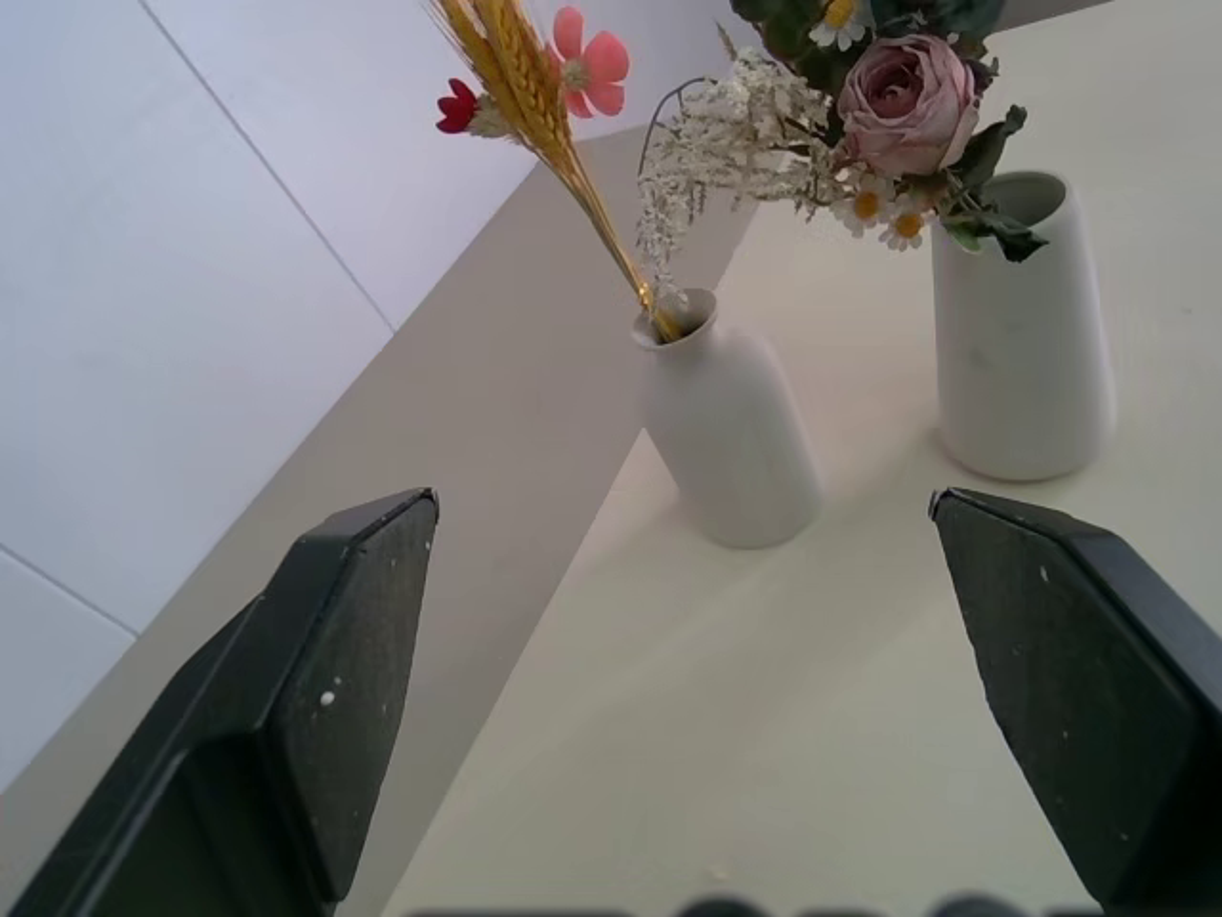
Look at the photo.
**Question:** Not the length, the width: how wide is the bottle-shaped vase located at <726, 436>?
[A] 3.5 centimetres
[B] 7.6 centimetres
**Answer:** B

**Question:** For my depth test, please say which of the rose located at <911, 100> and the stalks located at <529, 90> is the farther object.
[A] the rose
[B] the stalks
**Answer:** B

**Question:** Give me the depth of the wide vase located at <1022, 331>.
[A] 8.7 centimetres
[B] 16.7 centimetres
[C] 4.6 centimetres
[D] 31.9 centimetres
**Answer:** D

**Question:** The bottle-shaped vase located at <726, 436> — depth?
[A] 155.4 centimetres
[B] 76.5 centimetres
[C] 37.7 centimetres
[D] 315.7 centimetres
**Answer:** C

